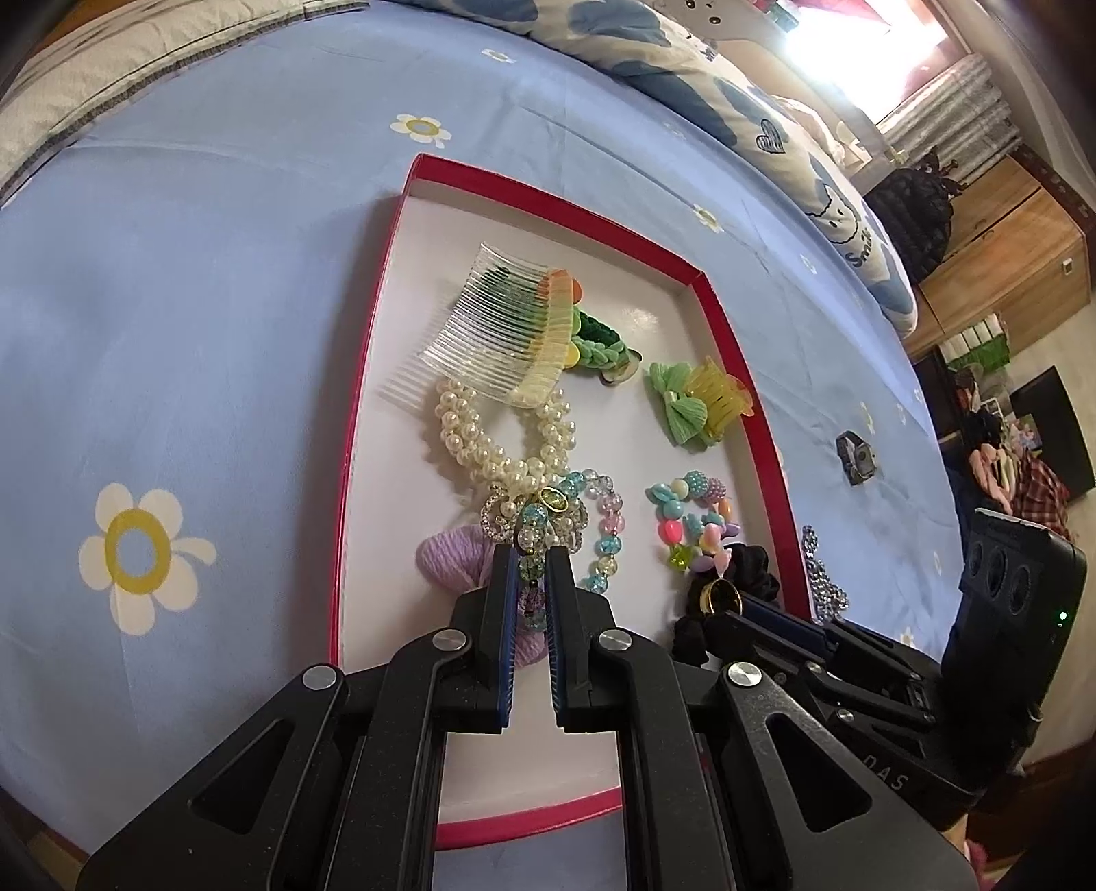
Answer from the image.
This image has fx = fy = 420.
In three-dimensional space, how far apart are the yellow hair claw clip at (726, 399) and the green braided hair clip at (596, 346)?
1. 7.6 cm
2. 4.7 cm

1

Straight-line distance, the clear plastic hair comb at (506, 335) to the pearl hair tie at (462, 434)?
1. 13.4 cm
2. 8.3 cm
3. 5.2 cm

3

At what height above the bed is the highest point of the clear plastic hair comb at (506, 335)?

2.2 cm.

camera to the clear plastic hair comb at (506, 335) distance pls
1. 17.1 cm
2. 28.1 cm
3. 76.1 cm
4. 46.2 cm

1

